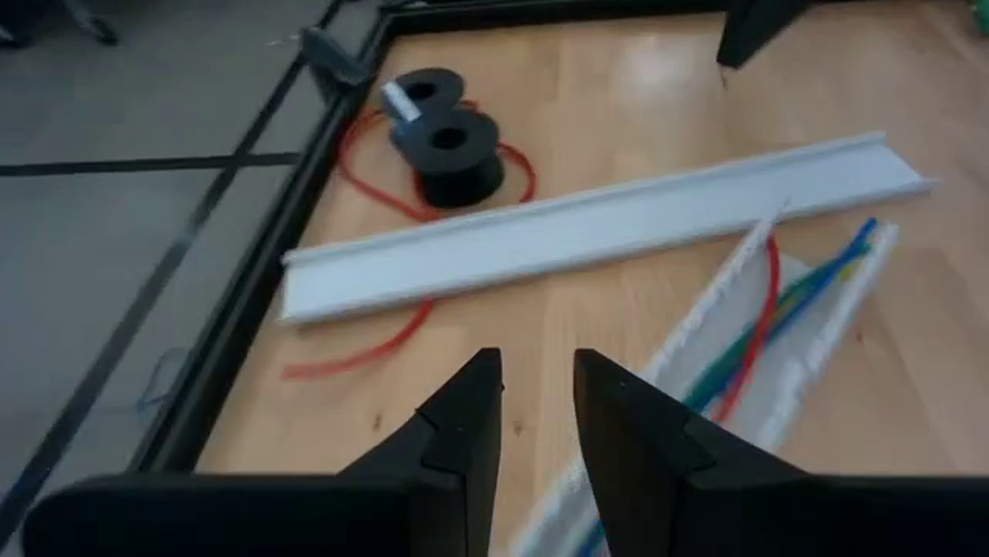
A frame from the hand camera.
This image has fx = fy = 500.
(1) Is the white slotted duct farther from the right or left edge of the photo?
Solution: Left.
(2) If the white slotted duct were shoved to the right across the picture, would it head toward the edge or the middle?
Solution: The edge.
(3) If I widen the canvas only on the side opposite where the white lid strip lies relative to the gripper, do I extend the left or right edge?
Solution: Left.
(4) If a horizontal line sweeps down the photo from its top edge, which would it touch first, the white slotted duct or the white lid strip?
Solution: The white lid strip.
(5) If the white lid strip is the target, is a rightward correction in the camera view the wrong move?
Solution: No.
